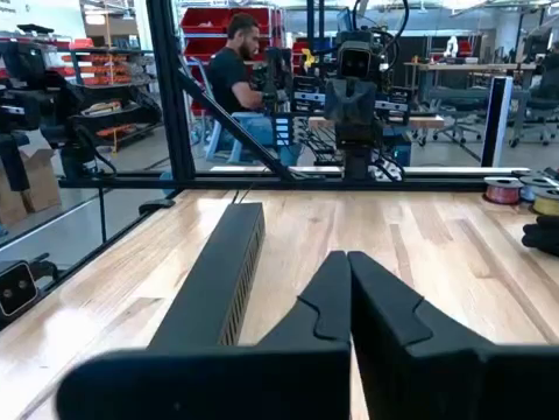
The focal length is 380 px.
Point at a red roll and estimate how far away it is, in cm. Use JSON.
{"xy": [504, 190], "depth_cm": 66.5}
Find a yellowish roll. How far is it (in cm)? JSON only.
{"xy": [546, 204], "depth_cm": 60.6}
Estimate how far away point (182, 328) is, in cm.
28.7
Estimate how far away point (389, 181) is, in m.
0.759
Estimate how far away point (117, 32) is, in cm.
403.4
